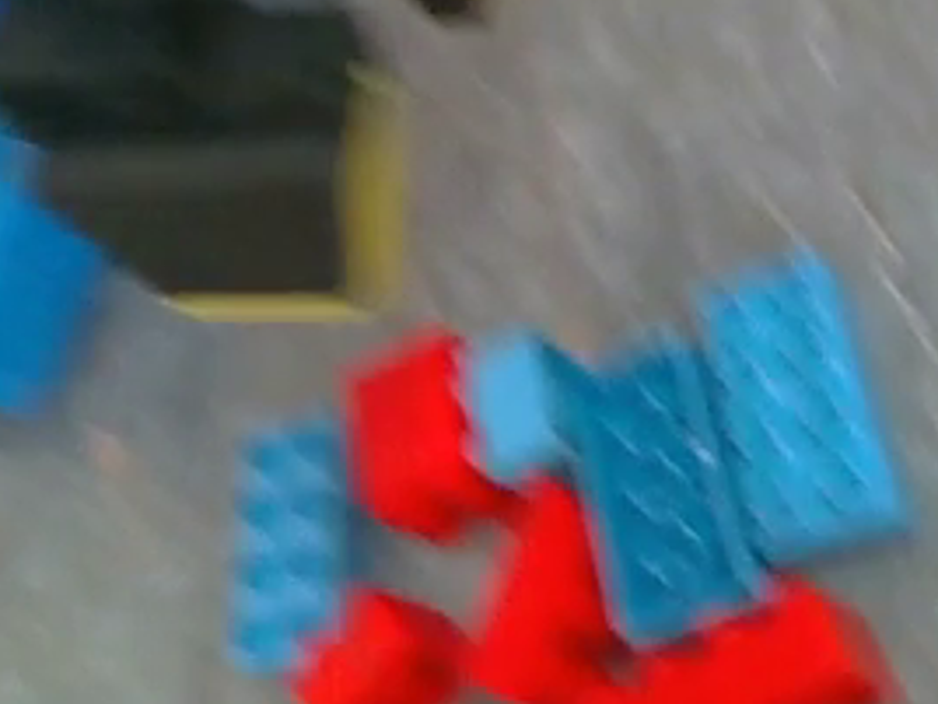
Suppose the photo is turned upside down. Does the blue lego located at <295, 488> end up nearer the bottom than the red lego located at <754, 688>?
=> yes
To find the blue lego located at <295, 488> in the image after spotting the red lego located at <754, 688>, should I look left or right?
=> left
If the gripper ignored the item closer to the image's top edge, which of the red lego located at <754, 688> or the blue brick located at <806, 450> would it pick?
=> the red lego
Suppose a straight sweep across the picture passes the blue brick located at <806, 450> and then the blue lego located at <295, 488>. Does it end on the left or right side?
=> left
